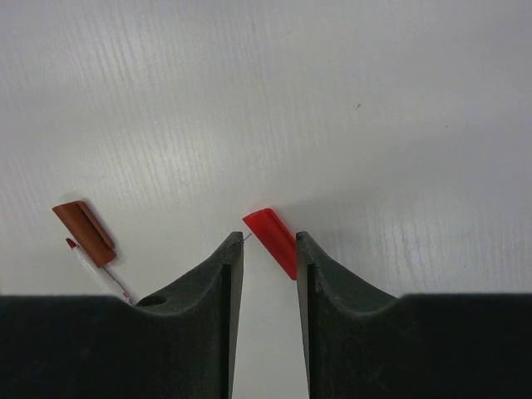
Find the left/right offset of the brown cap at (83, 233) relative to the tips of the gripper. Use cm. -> left 10.3
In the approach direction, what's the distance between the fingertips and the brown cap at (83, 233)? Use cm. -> 1.8
